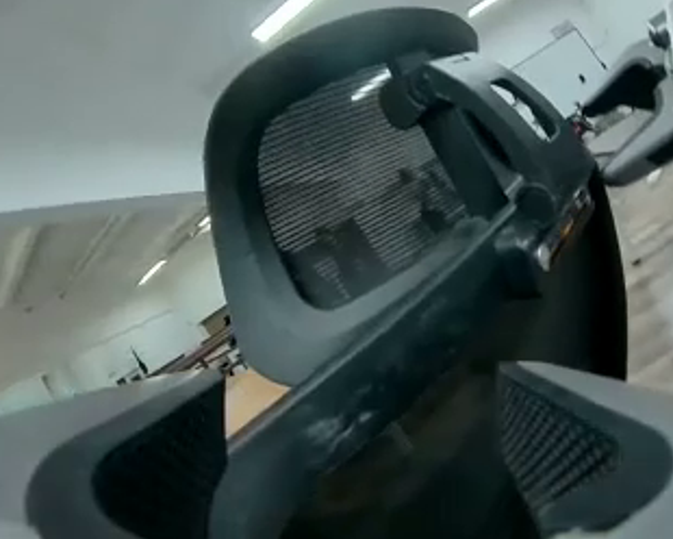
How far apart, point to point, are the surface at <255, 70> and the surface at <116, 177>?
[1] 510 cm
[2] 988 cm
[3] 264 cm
[3] 264 cm
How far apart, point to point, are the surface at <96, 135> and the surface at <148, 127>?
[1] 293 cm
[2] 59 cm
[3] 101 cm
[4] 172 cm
[2] 59 cm
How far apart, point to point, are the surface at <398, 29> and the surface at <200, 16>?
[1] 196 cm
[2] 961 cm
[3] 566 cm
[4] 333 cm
[4] 333 cm
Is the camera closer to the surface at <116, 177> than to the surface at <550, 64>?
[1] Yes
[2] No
[1] Yes
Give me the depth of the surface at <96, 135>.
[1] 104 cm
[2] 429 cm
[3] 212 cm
[3] 212 cm
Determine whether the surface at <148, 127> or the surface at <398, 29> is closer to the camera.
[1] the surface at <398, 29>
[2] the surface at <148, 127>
[1] the surface at <398, 29>
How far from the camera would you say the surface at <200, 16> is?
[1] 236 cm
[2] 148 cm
[1] 236 cm
